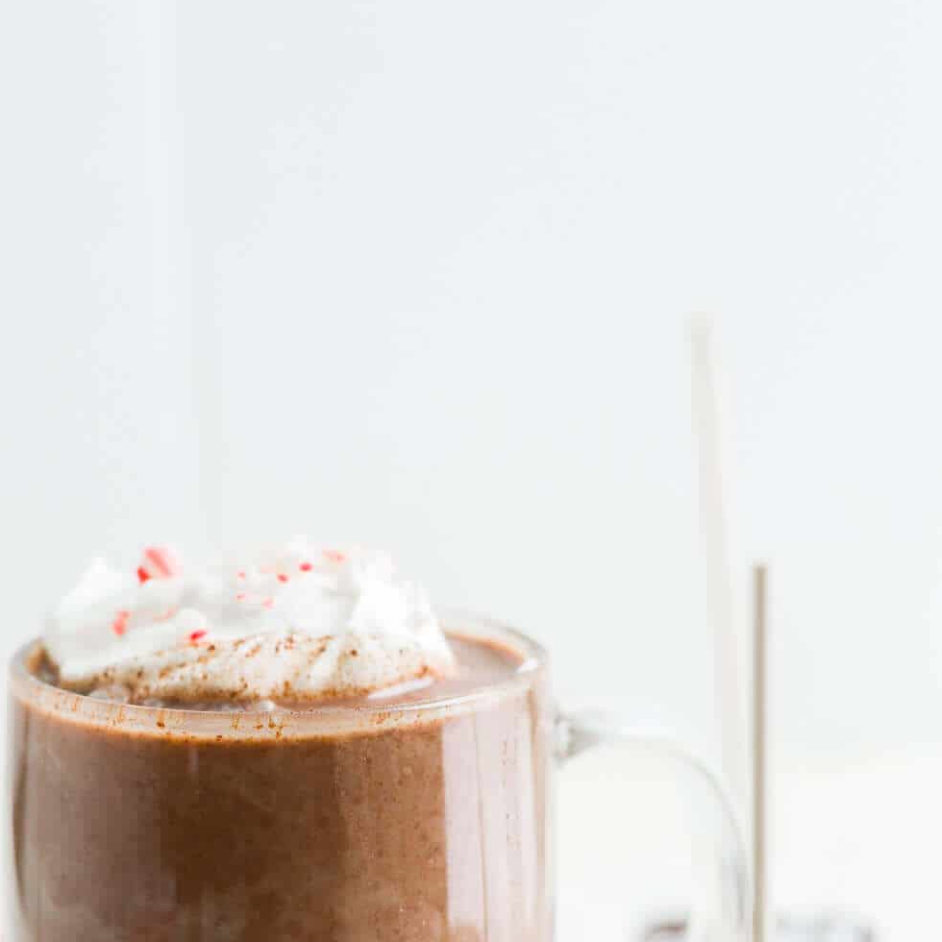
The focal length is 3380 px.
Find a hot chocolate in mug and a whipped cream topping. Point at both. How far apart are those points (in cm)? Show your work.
Hot chocolate in mug: pixel (305, 939), depth ≈ 50.7 cm
Whipped cream topping: pixel (244, 628), depth ≈ 51.8 cm
Difference across the image ≈ 4.8 cm
Depth difference = 51.8 - 50.7 = 1.1 cm
Total distance = sqrt(difference across the image^2 + depth difference^2) = sqrt(4.8^2 + 1.1^2) = 4.9 cm
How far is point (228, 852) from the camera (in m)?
0.504
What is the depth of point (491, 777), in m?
0.519
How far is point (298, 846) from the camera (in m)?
0.503
